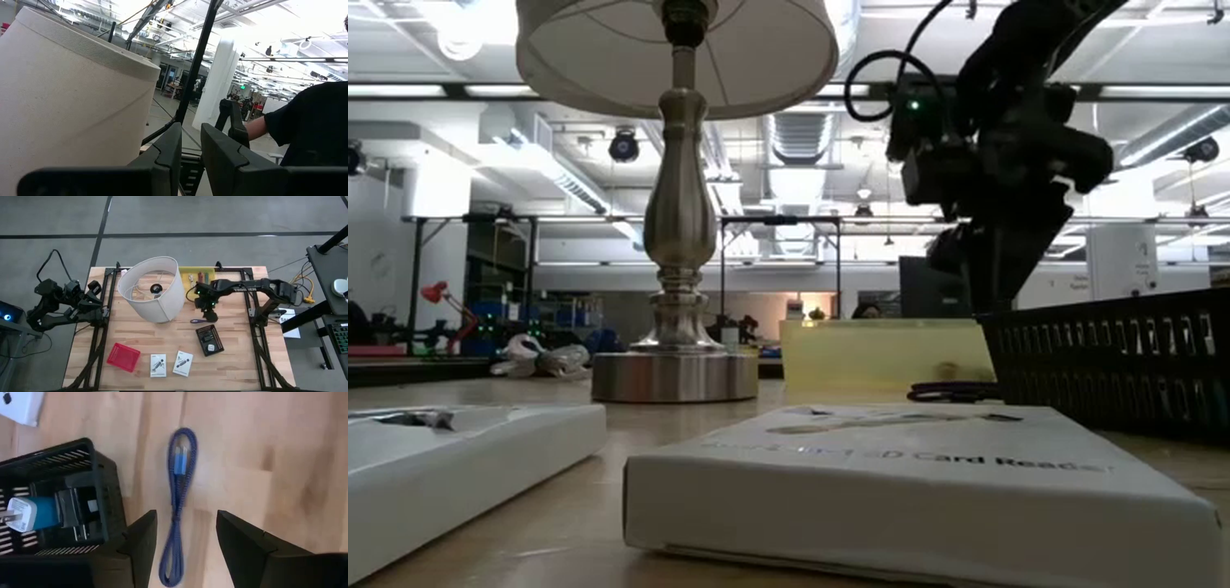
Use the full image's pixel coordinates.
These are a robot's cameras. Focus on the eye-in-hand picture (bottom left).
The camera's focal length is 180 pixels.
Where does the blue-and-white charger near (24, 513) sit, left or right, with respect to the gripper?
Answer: left
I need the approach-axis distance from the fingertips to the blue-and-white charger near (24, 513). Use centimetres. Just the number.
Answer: 6.4
